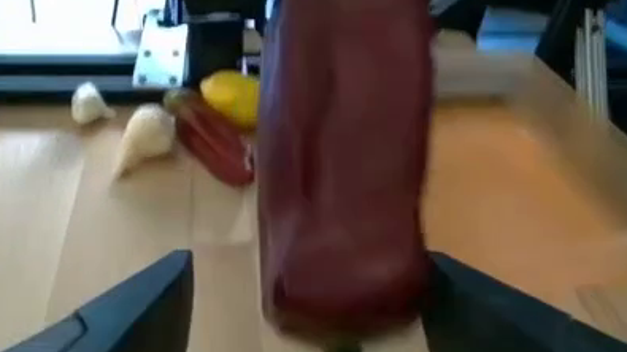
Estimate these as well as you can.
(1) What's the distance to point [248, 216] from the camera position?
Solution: 41.0 centimeters
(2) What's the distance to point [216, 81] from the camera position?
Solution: 48.2 centimeters
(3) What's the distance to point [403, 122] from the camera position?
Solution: 9.9 centimeters
